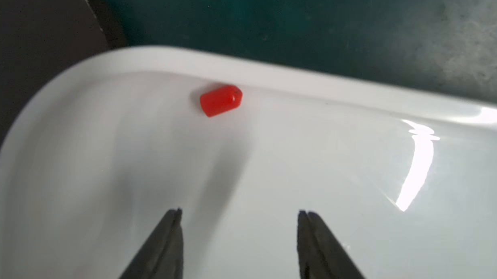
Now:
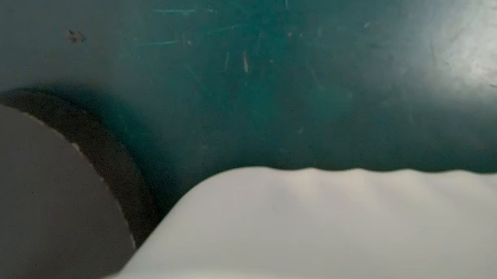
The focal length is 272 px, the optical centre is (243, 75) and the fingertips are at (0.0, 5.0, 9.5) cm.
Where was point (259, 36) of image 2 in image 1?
out of view
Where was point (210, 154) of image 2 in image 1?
[190, 44]
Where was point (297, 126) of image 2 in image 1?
[263, 34]
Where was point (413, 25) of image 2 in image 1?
out of view
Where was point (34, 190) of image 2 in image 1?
[41, 27]
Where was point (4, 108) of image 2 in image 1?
out of view
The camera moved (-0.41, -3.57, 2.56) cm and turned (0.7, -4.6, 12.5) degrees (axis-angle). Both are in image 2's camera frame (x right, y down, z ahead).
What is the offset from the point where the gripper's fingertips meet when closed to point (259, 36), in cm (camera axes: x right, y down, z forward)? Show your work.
Same point in image 1: out of view, so can't triangulate
Depth by eye: about 9.6 cm
Right of the camera = (x - centre x) * depth / focal length = (259 - 243) * 9.6 / 272 = 0.6 cm
Down from the camera = (y - centre y) * depth / focal length = (36 - 75) * 9.6 / 272 = -1.4 cm
Offset = (right, down, depth) - fingertips = (0.6, -1.4, 9.6) - (0.0, 5.0, 9.5) = (0.6, -6.4, 0.1) cm
Between the fingers? no
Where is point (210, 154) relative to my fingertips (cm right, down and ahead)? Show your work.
Same point in image 1: (190, 44)
Lens distortion: small, but non-square pixels can throw off triangulation
Depth by eye: about 10.2 cm
Right of the camera: about -1.2 cm
Down from the camera: about 2.8 cm
Offset = (right, down, depth) - fingertips = (-1.2, 2.8, 10.2) - (0.0, 5.0, 9.5) = (-1.2, -2.2, 0.7) cm
Between the fingers? no
